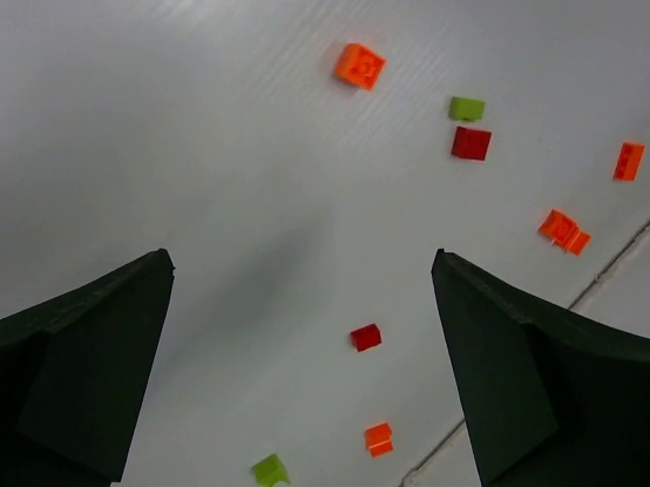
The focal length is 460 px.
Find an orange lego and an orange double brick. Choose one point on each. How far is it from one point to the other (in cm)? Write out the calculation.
Orange lego: pixel (359, 65), depth ≈ 20.6 cm
Orange double brick: pixel (378, 437), depth ≈ 30.1 cm
Offset across the image ≈ 21.6 cm
Depth offset = 30.1 - 20.6 = 9.5 cm
Total distance = sqrt(offset across the image^2 + depth offset^2) = sqrt(21.6^2 + 9.5^2) = 23.6 cm
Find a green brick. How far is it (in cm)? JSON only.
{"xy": [464, 108], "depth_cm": 23.9}
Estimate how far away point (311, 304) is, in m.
0.253
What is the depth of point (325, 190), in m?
0.234
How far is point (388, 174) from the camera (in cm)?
24.2
